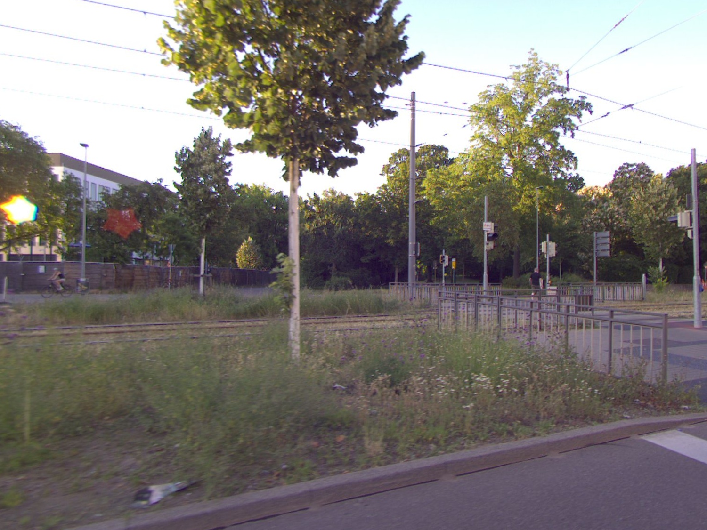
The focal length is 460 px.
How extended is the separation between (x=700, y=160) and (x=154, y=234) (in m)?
56.1

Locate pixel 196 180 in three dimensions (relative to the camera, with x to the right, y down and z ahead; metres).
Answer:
(-5.83, -3.01, 17.43)

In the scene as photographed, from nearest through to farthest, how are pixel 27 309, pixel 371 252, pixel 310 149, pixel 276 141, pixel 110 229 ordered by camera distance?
1. pixel 276 141
2. pixel 310 149
3. pixel 27 309
4. pixel 110 229
5. pixel 371 252

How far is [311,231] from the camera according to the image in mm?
45231

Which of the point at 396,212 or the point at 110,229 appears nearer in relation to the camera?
the point at 110,229

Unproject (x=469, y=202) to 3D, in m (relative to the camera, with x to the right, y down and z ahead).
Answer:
(9.89, -5.10, 39.03)

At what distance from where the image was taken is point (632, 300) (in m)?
22.9

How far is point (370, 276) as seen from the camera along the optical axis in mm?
49470

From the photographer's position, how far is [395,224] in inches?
1703

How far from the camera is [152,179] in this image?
36.5 meters

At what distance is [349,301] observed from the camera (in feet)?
53.7

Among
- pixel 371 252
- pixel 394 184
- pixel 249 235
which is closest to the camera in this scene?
pixel 394 184

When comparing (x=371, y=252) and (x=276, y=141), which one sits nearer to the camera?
(x=276, y=141)

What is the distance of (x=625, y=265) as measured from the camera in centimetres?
4427

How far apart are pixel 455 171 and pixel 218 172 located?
30953mm

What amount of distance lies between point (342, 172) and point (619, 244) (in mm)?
55458

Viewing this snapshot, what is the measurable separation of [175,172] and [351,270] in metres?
31.0

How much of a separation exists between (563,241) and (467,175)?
36.1ft

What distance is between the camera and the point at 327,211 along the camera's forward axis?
44883mm

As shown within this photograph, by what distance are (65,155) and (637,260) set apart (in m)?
85.5

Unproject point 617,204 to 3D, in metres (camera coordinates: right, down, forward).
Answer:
(25.55, -5.69, 43.98)

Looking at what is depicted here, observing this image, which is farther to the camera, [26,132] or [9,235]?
[9,235]

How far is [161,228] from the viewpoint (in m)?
44.2
